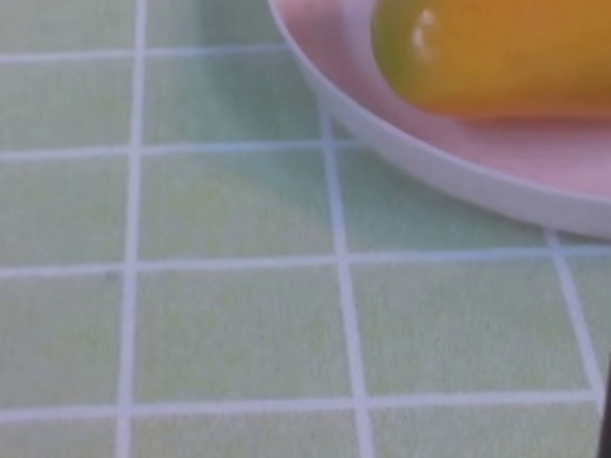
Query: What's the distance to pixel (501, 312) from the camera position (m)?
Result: about 0.278 m
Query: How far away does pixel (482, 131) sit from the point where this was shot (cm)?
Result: about 31.7 cm
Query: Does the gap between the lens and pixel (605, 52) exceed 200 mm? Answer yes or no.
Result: yes
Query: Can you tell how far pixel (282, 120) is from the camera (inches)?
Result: about 12.7 in
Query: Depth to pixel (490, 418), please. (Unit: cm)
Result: about 25.9 cm
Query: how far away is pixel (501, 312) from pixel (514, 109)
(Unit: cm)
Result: about 4.8 cm
